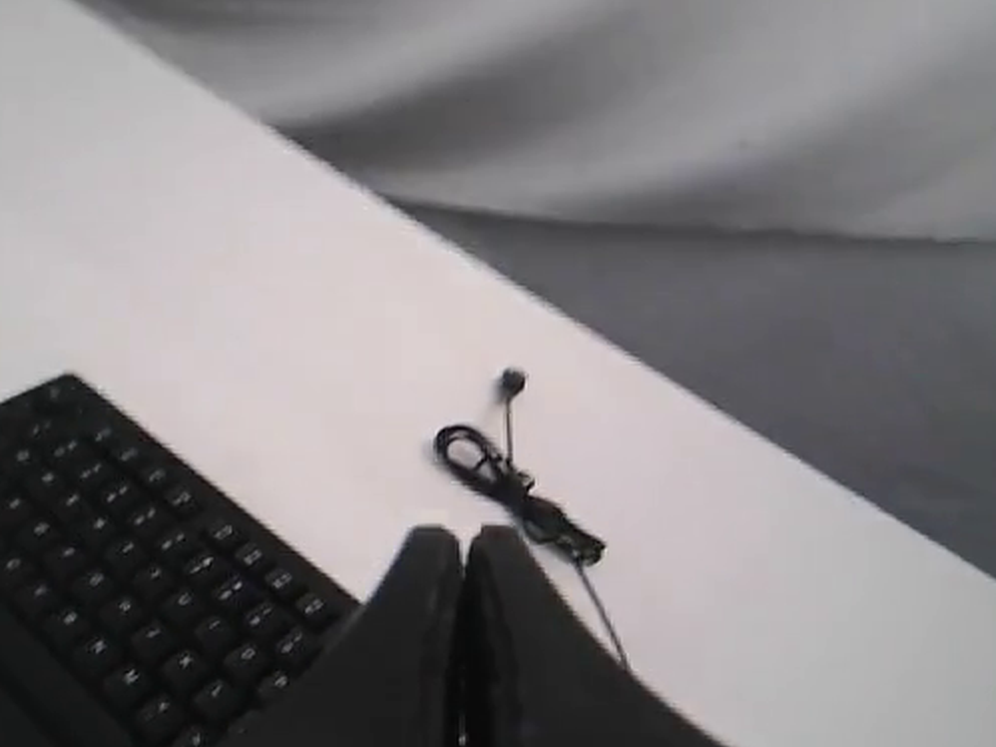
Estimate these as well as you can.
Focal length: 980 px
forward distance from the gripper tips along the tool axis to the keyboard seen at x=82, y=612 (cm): 24
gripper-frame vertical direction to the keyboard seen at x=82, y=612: down
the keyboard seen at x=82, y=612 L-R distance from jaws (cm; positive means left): 15
